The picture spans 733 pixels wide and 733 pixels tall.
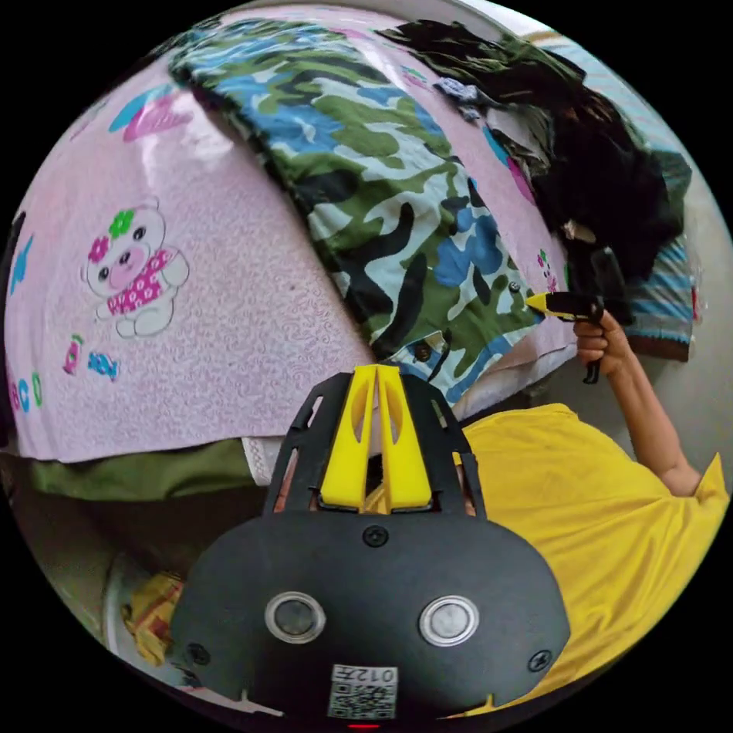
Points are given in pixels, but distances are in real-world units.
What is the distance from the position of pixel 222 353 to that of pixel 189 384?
0.131 ft

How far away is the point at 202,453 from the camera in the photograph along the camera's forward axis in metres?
0.146

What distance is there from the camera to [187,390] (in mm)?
139

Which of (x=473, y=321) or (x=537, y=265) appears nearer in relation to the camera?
(x=473, y=321)

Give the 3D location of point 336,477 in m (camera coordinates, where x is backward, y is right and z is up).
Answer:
(-0.067, -0.010, -0.037)

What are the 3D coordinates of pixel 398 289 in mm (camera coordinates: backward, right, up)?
(-190, 29, 70)

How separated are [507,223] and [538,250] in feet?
0.462

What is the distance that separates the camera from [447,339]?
0.222 meters

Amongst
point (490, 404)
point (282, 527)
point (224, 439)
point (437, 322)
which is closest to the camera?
point (282, 527)

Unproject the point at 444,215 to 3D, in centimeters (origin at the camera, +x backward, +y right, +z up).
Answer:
(-19.7, 8.5, 16.7)

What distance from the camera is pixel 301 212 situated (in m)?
0.149

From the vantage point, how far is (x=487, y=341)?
249 mm

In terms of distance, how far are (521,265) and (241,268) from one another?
0.420 metres

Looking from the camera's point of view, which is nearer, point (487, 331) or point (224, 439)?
point (224, 439)

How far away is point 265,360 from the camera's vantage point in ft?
0.515

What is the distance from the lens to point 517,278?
264 mm

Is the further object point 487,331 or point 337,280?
point 487,331

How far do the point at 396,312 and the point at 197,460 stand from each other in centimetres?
22.2

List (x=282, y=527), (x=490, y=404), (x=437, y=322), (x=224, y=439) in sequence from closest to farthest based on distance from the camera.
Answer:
(x=282, y=527), (x=224, y=439), (x=437, y=322), (x=490, y=404)

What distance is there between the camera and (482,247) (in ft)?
0.769

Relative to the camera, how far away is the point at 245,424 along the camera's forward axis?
157mm

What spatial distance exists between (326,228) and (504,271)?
25.1cm

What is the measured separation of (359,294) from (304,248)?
0.061 metres
